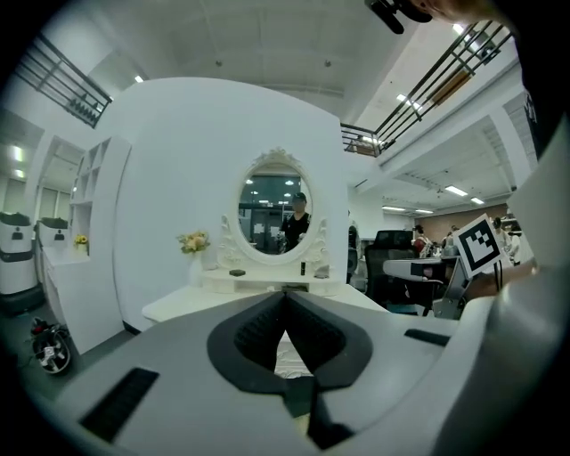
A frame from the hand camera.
Operator: depth from camera for the table at pixel x=191, y=298
Robot: 1.7 ft
Operator: If I'm looking through this camera, how far away is point x=291, y=154?
Robot: 2.6 ft
Operator: Is point x=383, y=208 further away from the camera than point x=391, y=178? (Y/N)
Robot: Y
